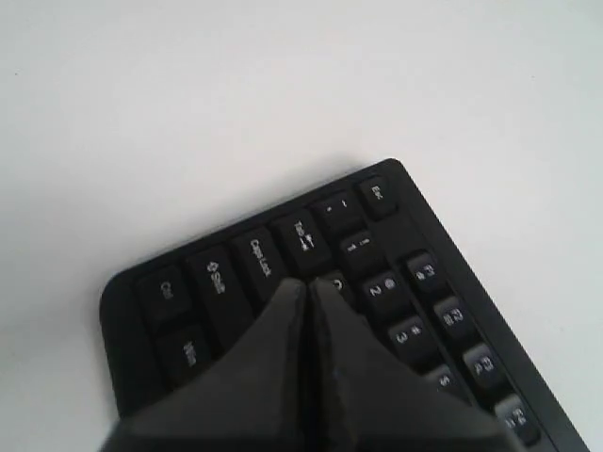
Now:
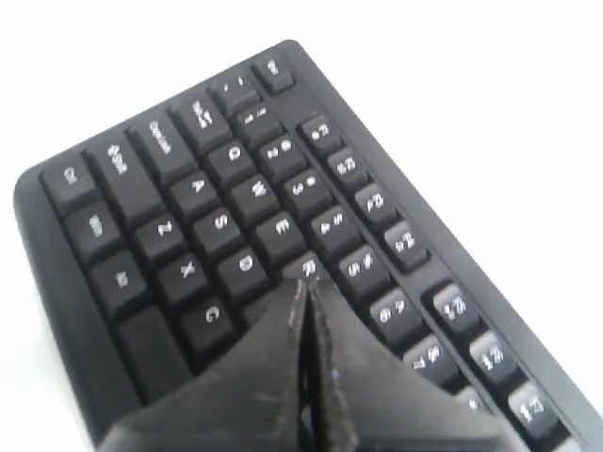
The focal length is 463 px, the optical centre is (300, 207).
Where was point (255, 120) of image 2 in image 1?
[358, 249]
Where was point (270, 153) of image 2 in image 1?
[373, 291]
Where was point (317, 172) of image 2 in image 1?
[421, 319]
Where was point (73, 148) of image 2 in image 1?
[169, 254]
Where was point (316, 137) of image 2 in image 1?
[421, 277]
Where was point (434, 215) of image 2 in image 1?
[542, 384]
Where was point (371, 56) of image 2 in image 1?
[467, 179]
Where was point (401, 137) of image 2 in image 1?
[496, 274]
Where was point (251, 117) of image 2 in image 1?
[353, 246]
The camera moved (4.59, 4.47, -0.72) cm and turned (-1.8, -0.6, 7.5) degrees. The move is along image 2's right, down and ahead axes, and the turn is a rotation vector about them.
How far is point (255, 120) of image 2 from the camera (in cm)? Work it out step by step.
Match in image 1: (358, 249)
Lens distortion: small
Corrected for the turn = (358, 249) rotated by (1.8, 0.6, -7.5) degrees = (367, 226)
Parallax in x = 367 - 255 = 112 px
Pixels from centre = 367 - 300 = 67 px
Depth = (focal length * move right - pixels from centre * move ahead) / parallax = (463 * 4.59 - 67 * (-0.72)) / 112 = (2125.17 - (-48.24)) / 112 = 2173.41 / 112 = 19.4 cm
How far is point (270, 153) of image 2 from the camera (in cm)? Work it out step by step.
Match in image 1: (373, 291)
Lens distortion: small
Corrected for the turn = (373, 291) rotated by (1.8, 0.6, -7.5) degrees = (387, 266)
Parallax in x = 387 - 270 = 117 px
Pixels from centre = 387 - 300 = 87 px
Depth = (focal length * move right - pixels from centre * move ahead) / parallax = (463 * 4.59 - 87 * (-0.72)) / 117 = (2125.17 - (-62.64)) / 117 = 2187.81 / 117 = 18.7 cm
